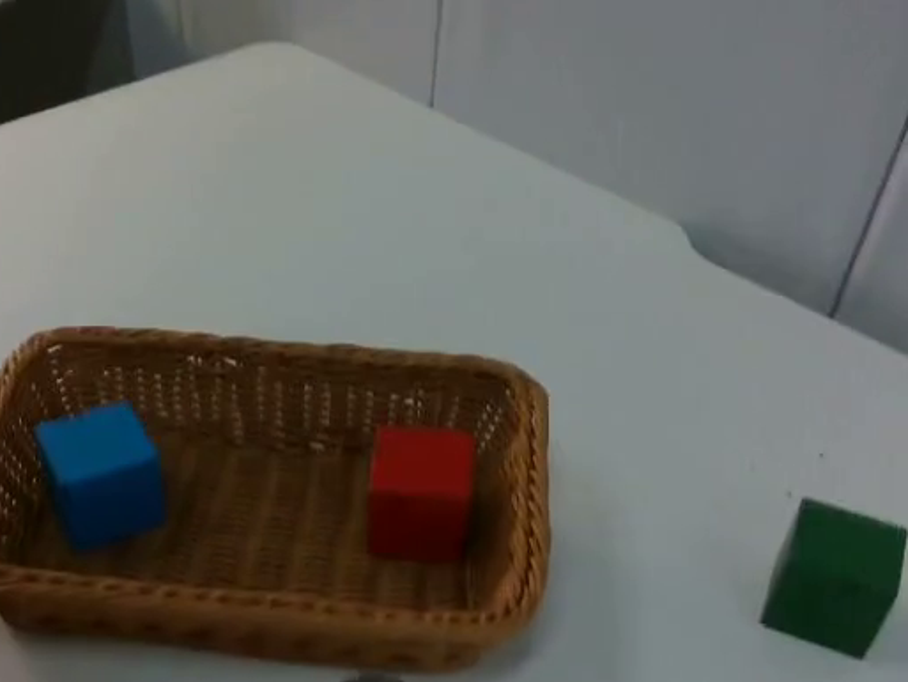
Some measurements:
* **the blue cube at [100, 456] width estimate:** 5 centimeters
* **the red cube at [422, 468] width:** 5 centimeters
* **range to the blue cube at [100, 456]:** 54 centimeters
